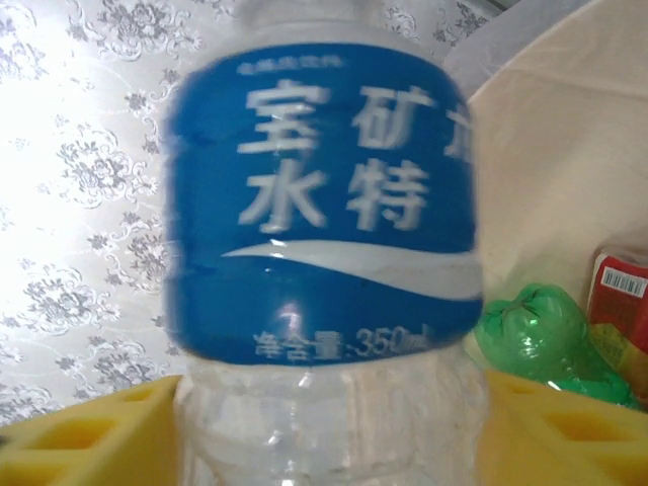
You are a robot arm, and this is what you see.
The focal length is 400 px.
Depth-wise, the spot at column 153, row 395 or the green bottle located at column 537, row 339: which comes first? spot at column 153, row 395
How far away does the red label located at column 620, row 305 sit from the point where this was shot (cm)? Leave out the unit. 24.5
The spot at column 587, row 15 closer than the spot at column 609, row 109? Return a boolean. true
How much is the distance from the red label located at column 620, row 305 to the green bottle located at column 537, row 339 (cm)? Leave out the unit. 6.4
